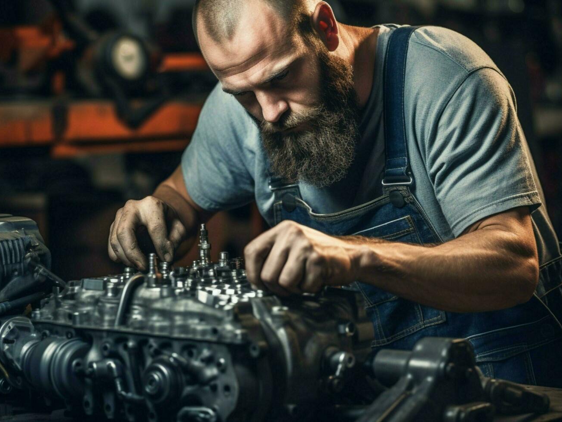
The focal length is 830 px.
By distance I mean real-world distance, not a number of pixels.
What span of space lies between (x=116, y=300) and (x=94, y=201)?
190 centimetres

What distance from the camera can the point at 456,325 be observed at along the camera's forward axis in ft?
5.41

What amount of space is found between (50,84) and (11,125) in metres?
0.41

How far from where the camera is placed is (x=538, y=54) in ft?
20.4

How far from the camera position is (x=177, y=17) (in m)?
3.86

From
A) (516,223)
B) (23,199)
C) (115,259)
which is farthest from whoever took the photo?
(23,199)

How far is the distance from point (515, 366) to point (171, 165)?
7.10ft

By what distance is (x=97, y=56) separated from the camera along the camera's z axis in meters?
3.04

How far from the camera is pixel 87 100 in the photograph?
9.98 ft

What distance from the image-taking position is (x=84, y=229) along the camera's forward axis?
3039 mm

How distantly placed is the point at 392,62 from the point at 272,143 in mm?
288

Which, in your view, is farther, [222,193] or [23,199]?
[23,199]

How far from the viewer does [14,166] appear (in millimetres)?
2828

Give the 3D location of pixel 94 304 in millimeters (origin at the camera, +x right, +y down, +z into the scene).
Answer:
(-285, 143, 1257)

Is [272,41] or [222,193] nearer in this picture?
[272,41]

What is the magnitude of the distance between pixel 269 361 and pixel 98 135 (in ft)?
6.88

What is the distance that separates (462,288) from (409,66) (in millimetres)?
496

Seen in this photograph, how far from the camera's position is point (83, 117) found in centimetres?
297

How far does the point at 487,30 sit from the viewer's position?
19.0 feet

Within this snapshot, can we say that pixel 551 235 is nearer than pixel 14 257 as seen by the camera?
No

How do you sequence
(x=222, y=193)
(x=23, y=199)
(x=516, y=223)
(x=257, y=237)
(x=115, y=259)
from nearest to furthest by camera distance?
(x=257, y=237) → (x=516, y=223) → (x=115, y=259) → (x=222, y=193) → (x=23, y=199)

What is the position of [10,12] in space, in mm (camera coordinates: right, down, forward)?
(-1112, -818, 3364)

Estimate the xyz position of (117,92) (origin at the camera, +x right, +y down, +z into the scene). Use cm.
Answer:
(-62, -44, 308)
